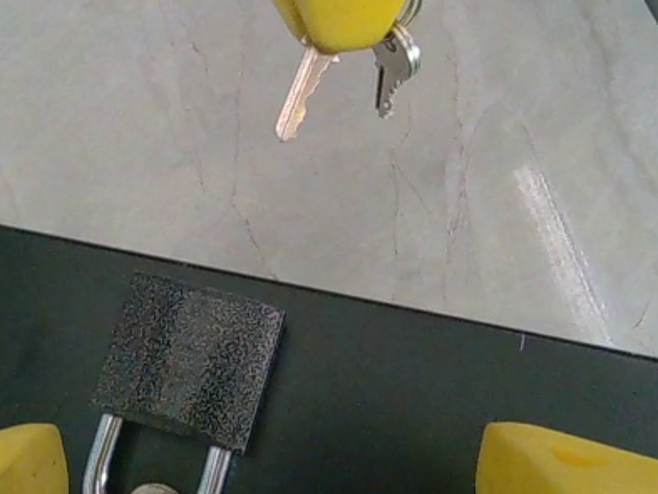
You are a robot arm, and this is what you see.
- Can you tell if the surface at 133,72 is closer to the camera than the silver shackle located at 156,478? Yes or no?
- no
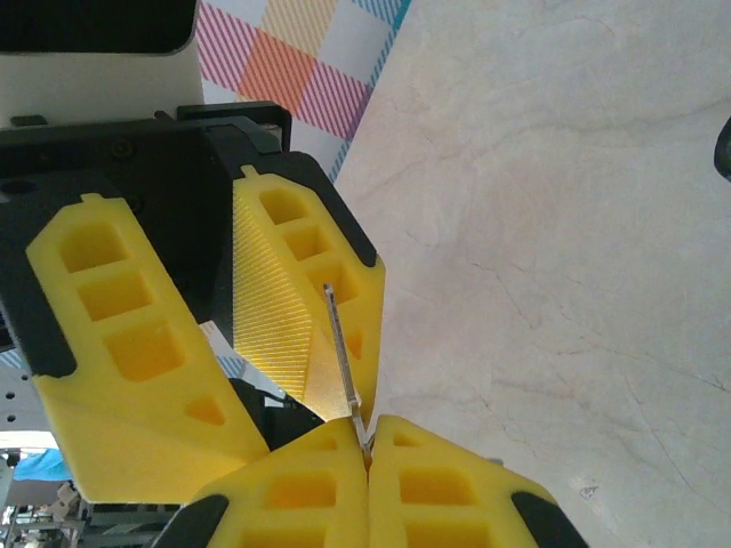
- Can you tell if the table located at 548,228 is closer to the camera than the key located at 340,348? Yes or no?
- no
